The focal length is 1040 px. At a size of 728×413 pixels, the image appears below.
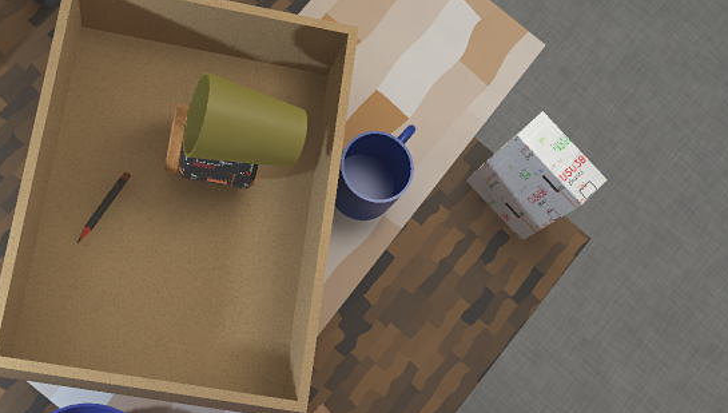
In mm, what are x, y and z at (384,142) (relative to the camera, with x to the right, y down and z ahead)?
(21, -69, 1124)

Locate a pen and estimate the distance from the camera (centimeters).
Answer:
(104,205), 108.9 centimeters

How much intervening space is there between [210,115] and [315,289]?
19.5 centimetres

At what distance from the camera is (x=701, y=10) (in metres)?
2.11

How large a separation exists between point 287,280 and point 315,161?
14.0cm

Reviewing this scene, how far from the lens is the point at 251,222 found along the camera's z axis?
3.700ft

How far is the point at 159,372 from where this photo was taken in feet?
3.50

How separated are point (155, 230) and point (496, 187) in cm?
37.5

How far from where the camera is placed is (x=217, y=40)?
1135mm

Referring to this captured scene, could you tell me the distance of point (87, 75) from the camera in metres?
1.13

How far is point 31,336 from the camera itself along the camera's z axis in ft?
3.44

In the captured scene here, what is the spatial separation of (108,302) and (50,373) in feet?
0.50

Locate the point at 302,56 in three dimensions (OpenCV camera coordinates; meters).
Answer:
(-0.068, -0.166, 1.149)

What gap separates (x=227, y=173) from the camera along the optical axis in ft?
3.52

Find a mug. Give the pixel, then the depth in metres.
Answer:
(373, 174), 1.171 metres

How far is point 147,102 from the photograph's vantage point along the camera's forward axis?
113.6 cm
